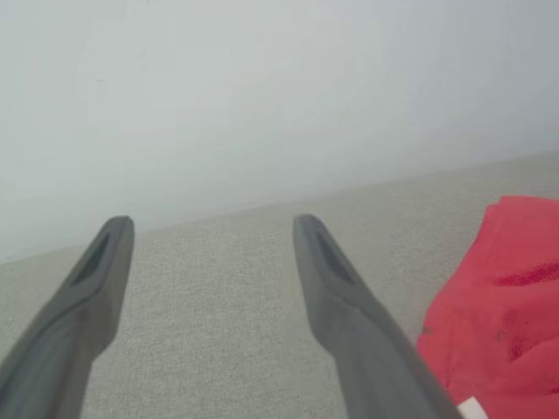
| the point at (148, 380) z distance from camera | 27 centimetres |
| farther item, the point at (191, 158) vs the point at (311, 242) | the point at (191, 158) |
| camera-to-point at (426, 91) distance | 65 centimetres |
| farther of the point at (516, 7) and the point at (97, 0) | the point at (516, 7) |
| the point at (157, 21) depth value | 53 centimetres |
